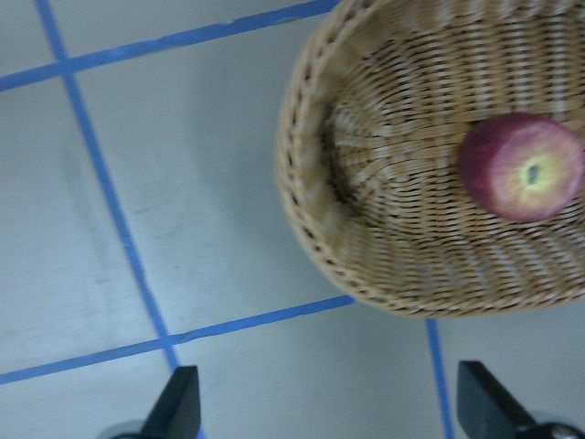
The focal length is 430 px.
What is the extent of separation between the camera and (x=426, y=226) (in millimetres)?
348

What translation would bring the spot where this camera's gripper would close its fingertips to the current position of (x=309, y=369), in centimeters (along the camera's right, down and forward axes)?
(0.2, 8.0, 23.1)

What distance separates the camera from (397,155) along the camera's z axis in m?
0.329

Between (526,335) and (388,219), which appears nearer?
(388,219)

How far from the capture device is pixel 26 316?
364 mm

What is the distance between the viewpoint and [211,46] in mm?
314

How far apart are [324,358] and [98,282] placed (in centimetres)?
20.9

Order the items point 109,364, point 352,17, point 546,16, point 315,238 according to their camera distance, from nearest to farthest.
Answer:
point 352,17 → point 315,238 → point 546,16 → point 109,364

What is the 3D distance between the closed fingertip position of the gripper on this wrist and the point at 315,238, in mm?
132

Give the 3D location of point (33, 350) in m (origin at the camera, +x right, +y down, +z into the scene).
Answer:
(-0.230, 0.116, 0.373)

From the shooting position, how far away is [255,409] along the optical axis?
1.312 ft

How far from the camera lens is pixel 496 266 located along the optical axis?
1.086ft

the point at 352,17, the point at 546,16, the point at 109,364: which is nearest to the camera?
the point at 352,17

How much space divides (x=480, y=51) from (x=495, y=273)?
16.7 centimetres

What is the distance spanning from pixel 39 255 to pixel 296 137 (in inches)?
9.54

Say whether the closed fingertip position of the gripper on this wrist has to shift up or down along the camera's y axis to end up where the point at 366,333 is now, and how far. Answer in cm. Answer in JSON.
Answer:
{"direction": "down", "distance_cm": 4.5}

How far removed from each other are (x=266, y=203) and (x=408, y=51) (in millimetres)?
157

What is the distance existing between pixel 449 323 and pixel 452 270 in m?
0.079

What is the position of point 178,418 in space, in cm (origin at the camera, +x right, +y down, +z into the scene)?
(-3.3, 5.7, 12.1)

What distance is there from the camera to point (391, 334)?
386mm

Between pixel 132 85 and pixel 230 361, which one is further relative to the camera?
pixel 230 361

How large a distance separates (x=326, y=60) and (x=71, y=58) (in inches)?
7.62

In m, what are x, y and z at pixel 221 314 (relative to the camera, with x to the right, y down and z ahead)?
(-0.064, 0.083, 0.372)

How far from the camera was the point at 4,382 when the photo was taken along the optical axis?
380 millimetres

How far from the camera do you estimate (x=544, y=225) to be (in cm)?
35.1

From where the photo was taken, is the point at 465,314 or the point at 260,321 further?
the point at 260,321

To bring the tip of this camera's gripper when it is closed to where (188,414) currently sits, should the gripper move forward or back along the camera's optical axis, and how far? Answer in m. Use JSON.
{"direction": "back", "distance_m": 0.029}
